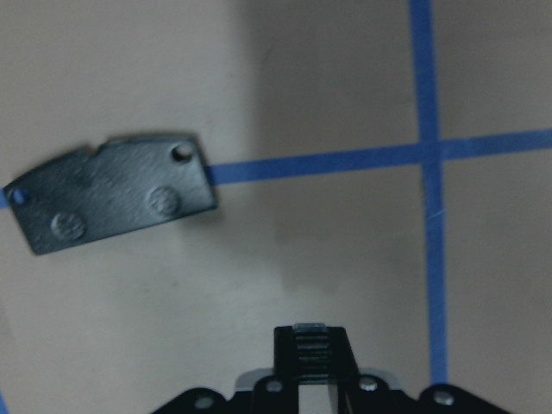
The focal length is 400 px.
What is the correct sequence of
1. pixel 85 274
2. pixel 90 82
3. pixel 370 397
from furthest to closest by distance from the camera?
pixel 85 274 > pixel 90 82 > pixel 370 397

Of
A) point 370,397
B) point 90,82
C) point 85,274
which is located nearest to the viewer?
point 370,397

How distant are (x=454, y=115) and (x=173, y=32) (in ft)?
0.434

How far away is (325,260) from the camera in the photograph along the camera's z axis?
0.203m

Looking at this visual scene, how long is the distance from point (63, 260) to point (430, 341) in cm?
19.6

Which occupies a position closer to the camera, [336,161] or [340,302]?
[336,161]

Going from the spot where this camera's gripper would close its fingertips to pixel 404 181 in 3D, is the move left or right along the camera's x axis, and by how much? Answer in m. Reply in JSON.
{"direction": "right", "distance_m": 0.049}

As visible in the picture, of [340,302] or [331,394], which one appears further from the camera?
[340,302]

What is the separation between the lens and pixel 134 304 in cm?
20.4

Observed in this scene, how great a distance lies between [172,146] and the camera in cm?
17.5

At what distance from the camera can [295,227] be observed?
0.648 ft

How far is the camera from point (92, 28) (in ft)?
0.555

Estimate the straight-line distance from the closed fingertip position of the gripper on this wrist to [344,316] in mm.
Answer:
57

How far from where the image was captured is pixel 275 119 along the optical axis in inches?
7.22

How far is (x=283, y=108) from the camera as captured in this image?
182 millimetres

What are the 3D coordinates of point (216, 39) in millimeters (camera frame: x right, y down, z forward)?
(-27, -73, 173)

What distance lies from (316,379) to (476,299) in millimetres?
133

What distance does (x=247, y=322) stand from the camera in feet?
0.690

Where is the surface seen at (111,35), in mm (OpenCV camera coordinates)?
(-71, -74, 170)

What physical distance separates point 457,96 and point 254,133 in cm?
9.6

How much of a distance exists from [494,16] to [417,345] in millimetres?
167

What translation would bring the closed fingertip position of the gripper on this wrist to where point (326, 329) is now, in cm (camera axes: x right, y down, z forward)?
(0.6, -1.2, -0.9)

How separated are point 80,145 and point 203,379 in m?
0.137

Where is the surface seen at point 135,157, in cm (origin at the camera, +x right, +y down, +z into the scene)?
(-6.2, -2.2, 17.5)

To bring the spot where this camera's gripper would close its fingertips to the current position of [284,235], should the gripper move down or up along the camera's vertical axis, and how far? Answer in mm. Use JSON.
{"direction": "up", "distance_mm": 44}

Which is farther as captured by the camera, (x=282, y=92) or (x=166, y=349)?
(x=166, y=349)

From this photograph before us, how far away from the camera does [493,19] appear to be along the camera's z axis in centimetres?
17.7
